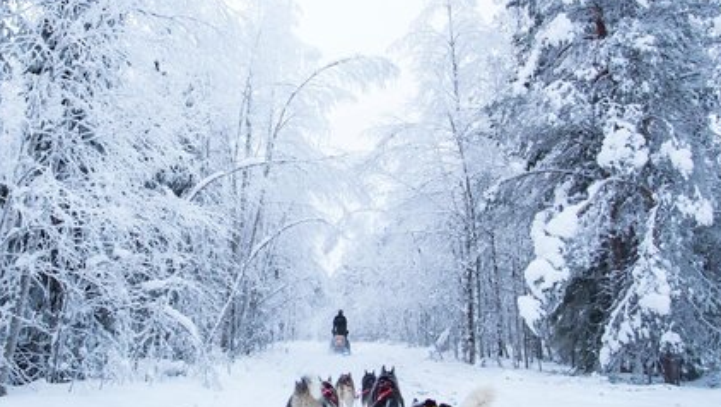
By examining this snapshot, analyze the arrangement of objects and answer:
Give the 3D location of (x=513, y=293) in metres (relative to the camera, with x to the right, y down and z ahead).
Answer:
(7.57, 4.54, 29.60)

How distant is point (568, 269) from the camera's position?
504 inches

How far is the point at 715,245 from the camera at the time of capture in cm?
1487

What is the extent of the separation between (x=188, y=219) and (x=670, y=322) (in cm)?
1017

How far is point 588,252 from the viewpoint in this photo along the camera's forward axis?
44.4 feet

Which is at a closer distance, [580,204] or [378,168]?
[580,204]

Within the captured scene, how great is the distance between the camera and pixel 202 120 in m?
11.4

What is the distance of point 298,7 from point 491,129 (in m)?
11.7

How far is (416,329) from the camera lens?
232 ft

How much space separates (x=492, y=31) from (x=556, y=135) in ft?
25.8

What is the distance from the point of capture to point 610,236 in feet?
45.2

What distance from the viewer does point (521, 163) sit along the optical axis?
16975 millimetres

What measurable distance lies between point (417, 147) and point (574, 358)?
8756 millimetres

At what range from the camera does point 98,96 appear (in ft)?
26.1

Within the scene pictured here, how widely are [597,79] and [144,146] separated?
10.8 m

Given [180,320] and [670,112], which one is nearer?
[180,320]

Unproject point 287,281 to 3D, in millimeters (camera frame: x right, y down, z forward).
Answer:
(-4196, 4215, 29455)

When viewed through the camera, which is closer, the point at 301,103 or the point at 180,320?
the point at 180,320

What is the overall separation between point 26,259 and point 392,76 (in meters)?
10.1

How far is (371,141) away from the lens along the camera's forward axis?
72.1 ft

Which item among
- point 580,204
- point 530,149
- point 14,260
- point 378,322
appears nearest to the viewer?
point 14,260

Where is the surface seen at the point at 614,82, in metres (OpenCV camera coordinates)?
(5.76, -2.86, 13.41)

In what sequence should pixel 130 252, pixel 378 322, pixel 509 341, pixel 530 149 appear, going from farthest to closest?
pixel 378 322 → pixel 509 341 → pixel 530 149 → pixel 130 252
